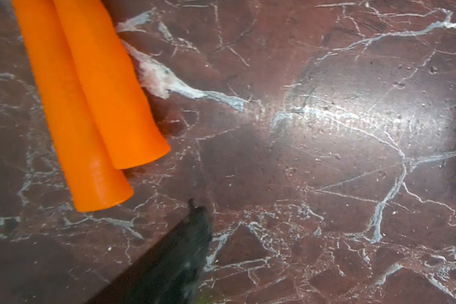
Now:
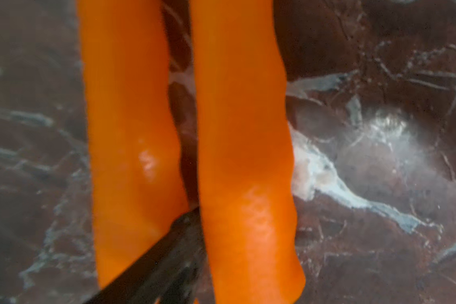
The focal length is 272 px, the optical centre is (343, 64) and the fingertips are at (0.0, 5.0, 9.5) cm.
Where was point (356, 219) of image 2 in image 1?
[203, 107]
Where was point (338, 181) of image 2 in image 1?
[178, 80]
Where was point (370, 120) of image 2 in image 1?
[176, 35]
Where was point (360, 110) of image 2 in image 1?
[167, 30]
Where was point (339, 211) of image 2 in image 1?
[189, 102]
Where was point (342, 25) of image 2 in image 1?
out of view
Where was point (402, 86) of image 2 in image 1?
[182, 10]
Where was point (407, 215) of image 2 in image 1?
[232, 96]
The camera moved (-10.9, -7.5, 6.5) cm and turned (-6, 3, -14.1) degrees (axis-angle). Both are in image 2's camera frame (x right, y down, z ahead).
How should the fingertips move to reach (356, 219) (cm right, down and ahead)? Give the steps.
In image 1: (203, 107)
Lens distortion: small
Corrected for the turn = (203, 107) rotated by (6, -3, 14.1) degrees = (182, 41)
Parallax in y = 41 - 219 = -178 px
Pixels from centre = 41 - 64 = -23 px
Depth = (focal length * move down - pixels from centre * move ahead) / parallax = (272 * (-7.5) - (-23) * 6.5) / (-178) = (-2040 - (-149.5)) / (-178) = -1890.5 / (-178) = 10.6 cm
Right of the camera: about 0.5 cm
Down from the camera: about 5.7 cm
From the fingertips = (right, down, depth) - fingertips = (0.5, 5.7, 10.6) - (0.0, 5.0, 9.5) = (0.5, 0.7, 1.1) cm
Between the fingers? maybe
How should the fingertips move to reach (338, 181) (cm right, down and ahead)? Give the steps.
In image 1: (178, 80)
Lens distortion: small
Corrected for the turn = (178, 80) rotated by (6, -3, 14.1) degrees = (161, 8)
Parallax in x = 161 - 338 = -177 px
Pixels from centre = 161 - 343 = -182 px
Depth = (focal length * move right - pixels from centre * move ahead) / parallax = (272 * (-10.9) - (-182) * 6.5) / (-177) = (-2964.8 - (-1183)) / (-177) = -1781.8 / (-177) = 10.1 cm
Right of the camera: about -0.2 cm
Down from the camera: about 4.1 cm
From the fingertips = (right, down, depth) - fingertips = (-0.2, 4.1, 10.1) - (0.0, 5.0, 9.5) = (-0.2, -0.9, 0.6) cm
Between the fingers? maybe
